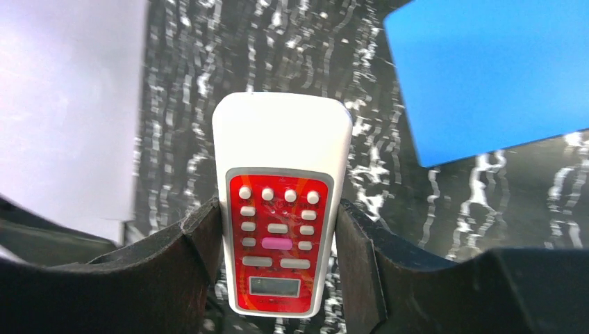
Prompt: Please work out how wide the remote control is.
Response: 5.1 centimetres or so.

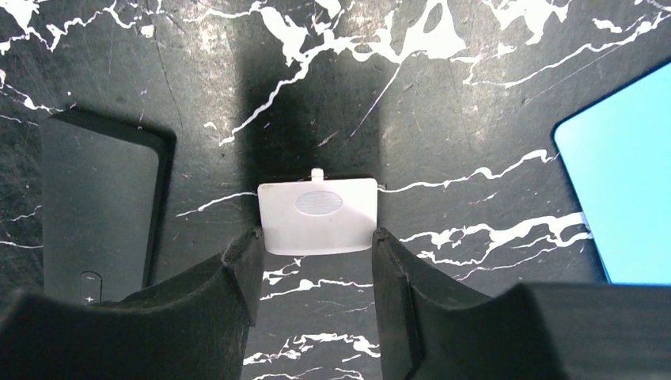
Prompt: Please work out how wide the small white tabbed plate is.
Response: 4.9 centimetres or so.

